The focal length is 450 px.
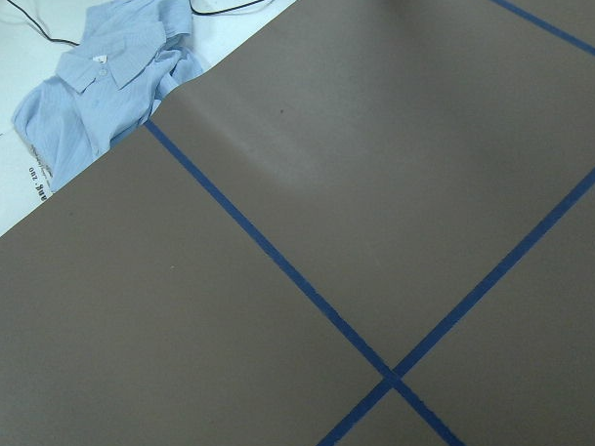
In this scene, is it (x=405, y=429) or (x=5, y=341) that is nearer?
(x=405, y=429)

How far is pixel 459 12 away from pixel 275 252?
35.8cm

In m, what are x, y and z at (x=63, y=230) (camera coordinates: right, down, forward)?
(-0.262, 0.009, 0.507)

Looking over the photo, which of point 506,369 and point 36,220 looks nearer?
point 506,369

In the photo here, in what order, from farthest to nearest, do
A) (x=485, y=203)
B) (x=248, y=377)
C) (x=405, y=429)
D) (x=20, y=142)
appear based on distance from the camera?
(x=20, y=142) → (x=485, y=203) → (x=248, y=377) → (x=405, y=429)

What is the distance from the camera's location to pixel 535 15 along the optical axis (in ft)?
1.694

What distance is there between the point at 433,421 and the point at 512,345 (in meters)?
0.093

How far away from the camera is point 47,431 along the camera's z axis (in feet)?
1.387

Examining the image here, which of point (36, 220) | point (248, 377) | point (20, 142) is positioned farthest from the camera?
point (20, 142)

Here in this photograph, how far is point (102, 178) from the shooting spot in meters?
0.526

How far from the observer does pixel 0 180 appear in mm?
677

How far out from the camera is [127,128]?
0.628 m

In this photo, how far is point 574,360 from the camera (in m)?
0.375

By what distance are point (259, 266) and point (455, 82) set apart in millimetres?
293

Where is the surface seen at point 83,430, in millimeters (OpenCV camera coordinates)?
(-199, 193, 418)

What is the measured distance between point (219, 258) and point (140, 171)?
0.150 meters

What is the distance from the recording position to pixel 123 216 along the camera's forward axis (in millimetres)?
501

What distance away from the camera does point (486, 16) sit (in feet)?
1.727

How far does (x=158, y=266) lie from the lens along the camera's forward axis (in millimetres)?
470

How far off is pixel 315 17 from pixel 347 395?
17.49 inches

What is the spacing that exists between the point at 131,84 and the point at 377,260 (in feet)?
1.506

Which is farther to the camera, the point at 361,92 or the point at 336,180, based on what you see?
the point at 361,92

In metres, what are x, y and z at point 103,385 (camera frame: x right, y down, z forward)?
(-0.186, 0.156, 0.431)
